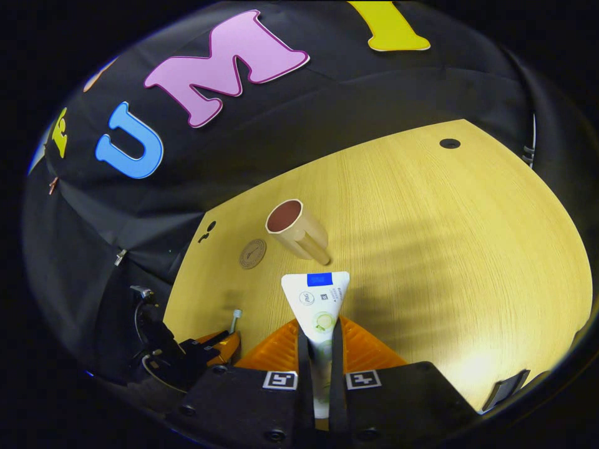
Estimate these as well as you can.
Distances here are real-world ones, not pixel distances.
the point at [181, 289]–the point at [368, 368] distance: 81.2 cm.
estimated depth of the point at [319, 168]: 57.9 cm.
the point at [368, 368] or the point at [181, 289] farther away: The point at [181, 289].
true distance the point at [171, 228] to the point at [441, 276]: 110.5 cm.
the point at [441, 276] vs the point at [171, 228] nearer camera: The point at [441, 276].
